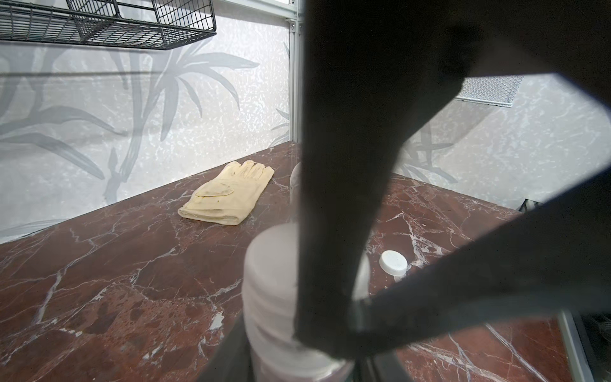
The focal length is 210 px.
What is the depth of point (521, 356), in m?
0.241
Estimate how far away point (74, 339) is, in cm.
23.6
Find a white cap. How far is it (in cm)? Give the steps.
Location: (393, 263)
Edge pixels: (388, 273), (399, 252)
Span in the image = √((399 − 388)² + (273 − 252)²) = 24 px
True span ≈ 3.9 cm
Distance from the camera = focal length × true span / span in the image = 210 × 3.9 / 24 = 34.1 cm
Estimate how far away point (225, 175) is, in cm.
55.2
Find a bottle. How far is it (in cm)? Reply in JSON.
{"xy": [272, 281], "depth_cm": 5.8}
